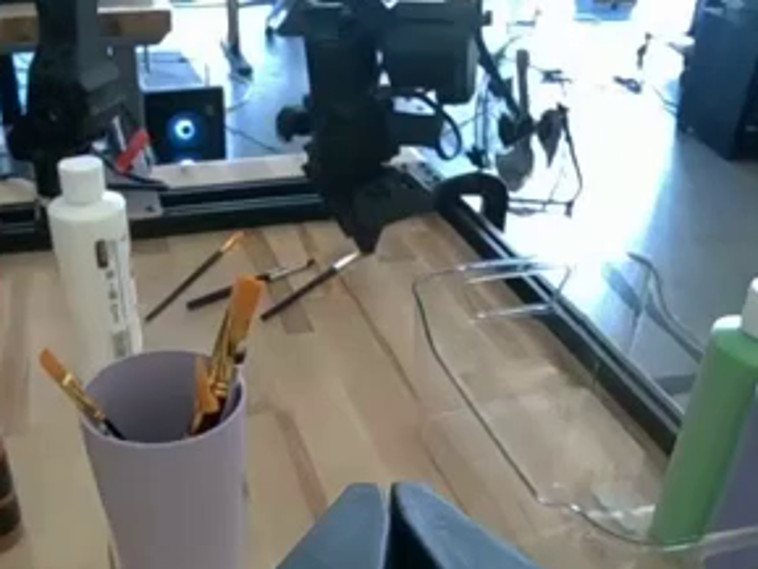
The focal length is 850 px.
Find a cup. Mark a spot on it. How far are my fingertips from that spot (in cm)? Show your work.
Where the fingertips would meet: at (403, 531), depth: about 10.9 cm
Cup: at (166, 475), depth: about 37.4 cm
Forward = object depth - fingertip depth = 37.4 - 10.9 = 26.5 cm
Right of the fingertips: about -7.9 cm
Down from the fingertips: about 2.1 cm
Distance = sqrt(forward^2 + right^2 + down^2) = sqrt(26.5^2 + (-7.9)^2 + 2.1^2) = 27.7 cm
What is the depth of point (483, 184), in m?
0.859
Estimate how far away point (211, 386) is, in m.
0.394
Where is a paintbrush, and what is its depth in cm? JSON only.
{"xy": [85, 402], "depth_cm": 37.4}
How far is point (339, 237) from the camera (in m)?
0.824
